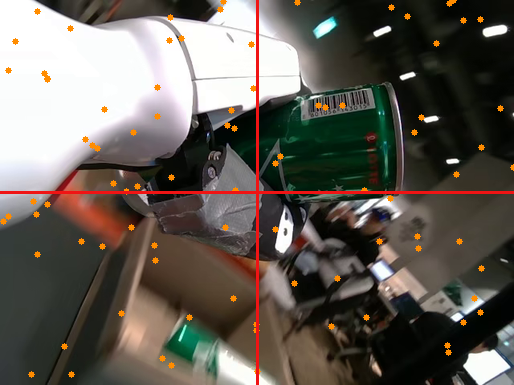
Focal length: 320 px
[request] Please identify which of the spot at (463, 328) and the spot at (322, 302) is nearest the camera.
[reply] The spot at (463, 328).
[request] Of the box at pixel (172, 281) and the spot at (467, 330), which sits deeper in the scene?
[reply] The spot at (467, 330).
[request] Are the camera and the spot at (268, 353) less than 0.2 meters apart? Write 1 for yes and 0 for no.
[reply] 0
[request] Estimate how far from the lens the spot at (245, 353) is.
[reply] 0.415 meters.
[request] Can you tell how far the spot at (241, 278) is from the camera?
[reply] 0.447 meters.
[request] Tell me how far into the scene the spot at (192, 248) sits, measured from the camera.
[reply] 0.405 meters.
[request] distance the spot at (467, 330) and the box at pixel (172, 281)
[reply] 0.521 meters.
